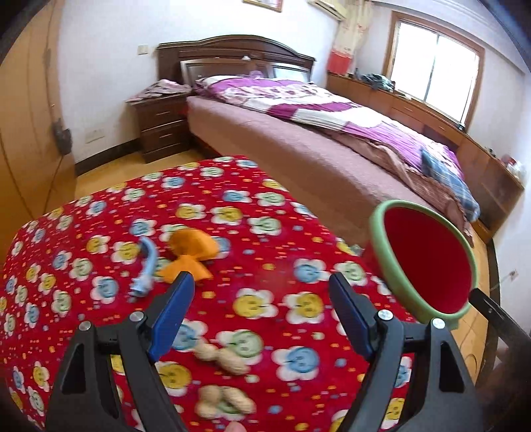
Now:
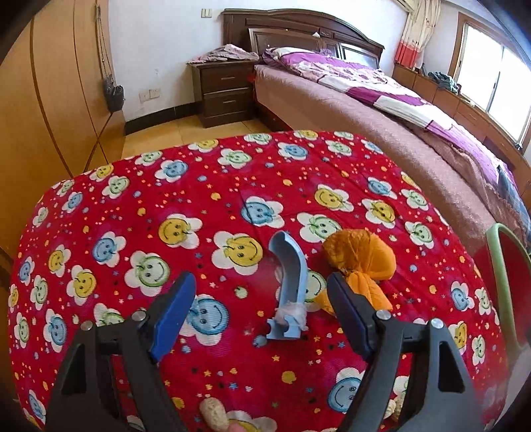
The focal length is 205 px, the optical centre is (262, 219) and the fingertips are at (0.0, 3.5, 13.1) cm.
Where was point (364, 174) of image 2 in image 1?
[225, 188]
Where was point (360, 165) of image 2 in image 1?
[225, 182]
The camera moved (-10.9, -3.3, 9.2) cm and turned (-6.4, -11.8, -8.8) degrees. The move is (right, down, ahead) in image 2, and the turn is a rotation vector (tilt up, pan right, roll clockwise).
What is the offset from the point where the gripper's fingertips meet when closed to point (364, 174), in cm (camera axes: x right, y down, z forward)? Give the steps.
In image 1: (225, 188)
Lens distortion: too large to triangulate
Depth by eye ≈ 22.4 cm
Right of the camera ≈ 12.4 cm
Down from the camera ≈ -5.5 cm
Offset = (right, down, depth) - fingertips = (12.4, -5.5, 22.4) - (0.0, 3.5, 13.1) = (12.4, -9.0, 9.3) cm
Between the fingers? no
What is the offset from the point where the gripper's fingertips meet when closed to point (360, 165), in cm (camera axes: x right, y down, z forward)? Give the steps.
In image 1: (225, 182)
Lens distortion: too large to triangulate
Depth by eye ≈ 23.8 cm
Right of the camera ≈ 12.7 cm
Down from the camera ≈ -7.0 cm
Offset = (right, down, depth) - fingertips = (12.7, -7.0, 23.8) - (0.0, 3.5, 13.1) = (12.7, -10.5, 10.7) cm
Between the fingers? no
